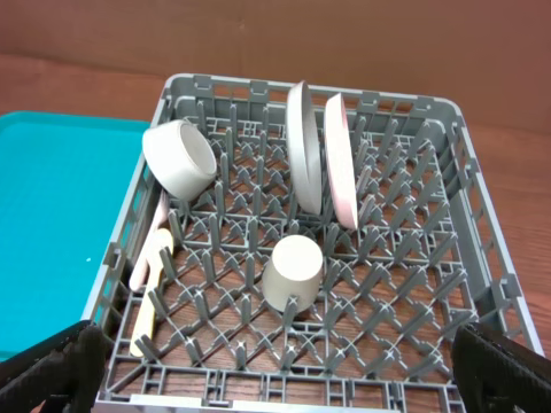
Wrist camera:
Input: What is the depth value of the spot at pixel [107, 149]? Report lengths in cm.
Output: 64.1 cm
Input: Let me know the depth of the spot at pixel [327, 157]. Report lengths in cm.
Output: 43.4 cm
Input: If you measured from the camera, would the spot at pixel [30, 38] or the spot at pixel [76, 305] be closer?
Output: the spot at pixel [76, 305]
